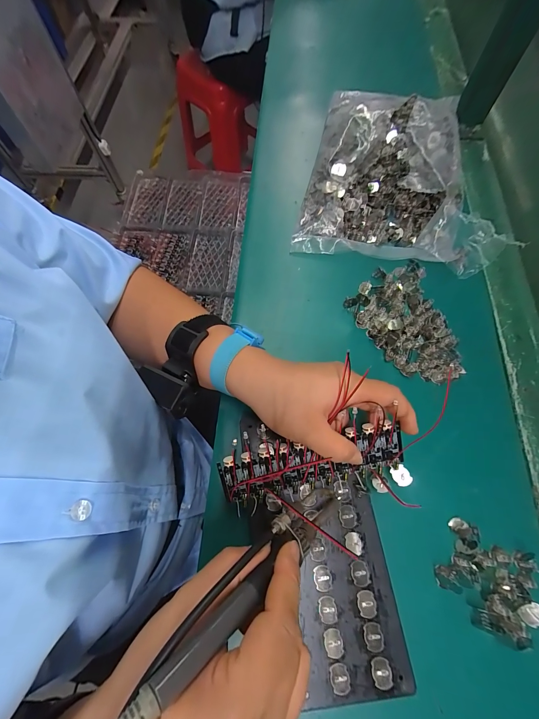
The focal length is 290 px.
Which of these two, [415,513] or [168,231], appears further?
[168,231]

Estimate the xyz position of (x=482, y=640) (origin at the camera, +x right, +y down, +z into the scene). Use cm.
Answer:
(17.0, 22.6, 23.8)

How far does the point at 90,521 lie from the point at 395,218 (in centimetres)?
46.4

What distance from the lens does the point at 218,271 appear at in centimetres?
71.4

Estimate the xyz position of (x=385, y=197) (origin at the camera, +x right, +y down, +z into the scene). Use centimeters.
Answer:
(15.2, -21.3, 40.3)

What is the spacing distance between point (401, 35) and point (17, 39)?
97.9 centimetres

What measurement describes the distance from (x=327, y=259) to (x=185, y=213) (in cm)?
58.5

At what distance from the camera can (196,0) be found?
3.543 ft

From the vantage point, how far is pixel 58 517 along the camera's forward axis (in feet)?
0.526

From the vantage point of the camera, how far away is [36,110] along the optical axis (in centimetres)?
83.4

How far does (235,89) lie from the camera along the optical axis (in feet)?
3.848

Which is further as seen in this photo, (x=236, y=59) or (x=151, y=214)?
(x=236, y=59)

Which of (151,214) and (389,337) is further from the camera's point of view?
(151,214)

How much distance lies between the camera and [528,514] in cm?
27.3

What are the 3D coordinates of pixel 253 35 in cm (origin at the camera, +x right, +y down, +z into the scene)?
(-5.7, -103.7, 97.2)

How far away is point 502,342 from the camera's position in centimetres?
33.7

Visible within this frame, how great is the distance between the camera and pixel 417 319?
0.348 metres

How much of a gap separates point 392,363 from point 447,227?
18.8 centimetres

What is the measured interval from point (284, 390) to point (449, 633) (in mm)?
242

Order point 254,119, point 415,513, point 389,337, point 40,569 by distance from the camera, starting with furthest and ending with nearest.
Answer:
1. point 254,119
2. point 389,337
3. point 415,513
4. point 40,569

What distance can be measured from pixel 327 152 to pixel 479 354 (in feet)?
1.044

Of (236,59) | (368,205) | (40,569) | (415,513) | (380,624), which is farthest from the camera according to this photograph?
(236,59)

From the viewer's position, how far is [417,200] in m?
0.395
